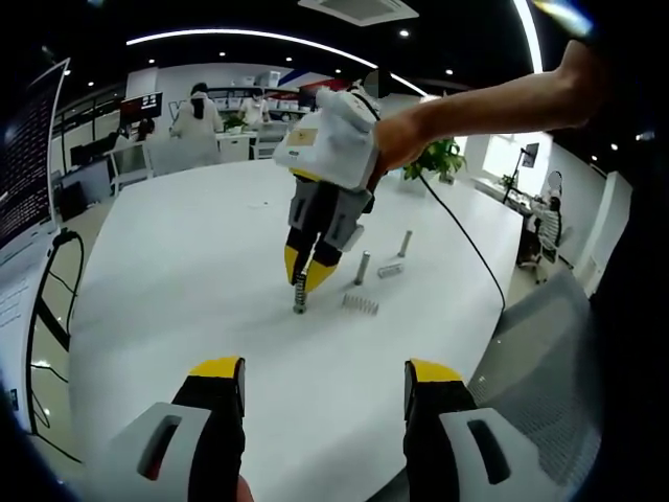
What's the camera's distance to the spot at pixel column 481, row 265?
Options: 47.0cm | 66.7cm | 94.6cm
47.0cm
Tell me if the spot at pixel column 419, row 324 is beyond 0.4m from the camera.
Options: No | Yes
No
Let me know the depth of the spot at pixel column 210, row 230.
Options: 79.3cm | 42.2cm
42.2cm
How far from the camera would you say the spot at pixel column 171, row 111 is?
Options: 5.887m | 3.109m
3.109m
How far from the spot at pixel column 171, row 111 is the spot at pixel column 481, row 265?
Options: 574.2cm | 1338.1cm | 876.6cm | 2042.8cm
574.2cm
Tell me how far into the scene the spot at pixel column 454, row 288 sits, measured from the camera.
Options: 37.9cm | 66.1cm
37.9cm
